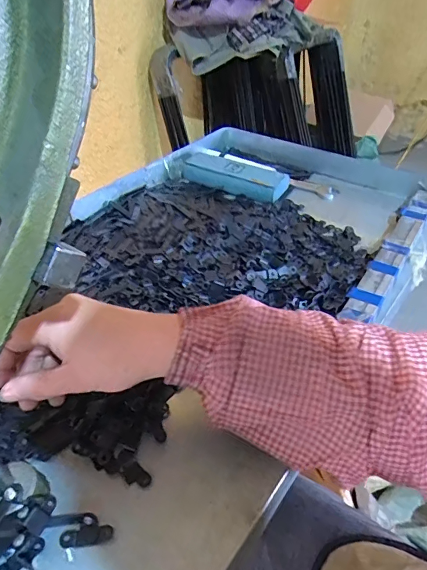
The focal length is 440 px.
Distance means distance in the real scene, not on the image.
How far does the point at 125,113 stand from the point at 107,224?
102.4 centimetres

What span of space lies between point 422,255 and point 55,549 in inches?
18.79

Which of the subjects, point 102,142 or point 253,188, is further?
point 102,142

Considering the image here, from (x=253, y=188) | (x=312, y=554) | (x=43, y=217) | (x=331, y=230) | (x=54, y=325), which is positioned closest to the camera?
(x=43, y=217)

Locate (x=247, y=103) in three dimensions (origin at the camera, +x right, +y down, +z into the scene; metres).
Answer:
(0.125, -0.667, 1.591)

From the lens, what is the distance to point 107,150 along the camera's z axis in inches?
58.15

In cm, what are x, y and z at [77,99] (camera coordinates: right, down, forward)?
(-6.2, -8.4, 19.9)

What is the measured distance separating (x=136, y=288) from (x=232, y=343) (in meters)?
0.204

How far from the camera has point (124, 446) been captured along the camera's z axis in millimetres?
349

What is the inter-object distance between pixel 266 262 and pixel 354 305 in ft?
0.369

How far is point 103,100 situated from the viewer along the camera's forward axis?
139.1 cm

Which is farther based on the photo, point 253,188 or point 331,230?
point 253,188

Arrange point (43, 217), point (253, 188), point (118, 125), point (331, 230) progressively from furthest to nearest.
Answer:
point (118, 125) → point (253, 188) → point (331, 230) → point (43, 217)

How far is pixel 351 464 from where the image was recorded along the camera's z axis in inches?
11.81

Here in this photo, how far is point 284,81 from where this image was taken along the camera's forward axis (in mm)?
1411

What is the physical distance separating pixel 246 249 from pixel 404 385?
0.903 feet

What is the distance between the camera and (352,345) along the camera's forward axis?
0.308 metres

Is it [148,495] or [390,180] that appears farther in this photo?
[390,180]

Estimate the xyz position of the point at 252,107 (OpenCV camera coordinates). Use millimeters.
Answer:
(143, -654, 1595)

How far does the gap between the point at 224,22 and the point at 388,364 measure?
4.346ft

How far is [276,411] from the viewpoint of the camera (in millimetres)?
306

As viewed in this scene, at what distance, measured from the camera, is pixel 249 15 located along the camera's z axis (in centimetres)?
130.0

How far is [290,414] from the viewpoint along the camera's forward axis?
304 millimetres
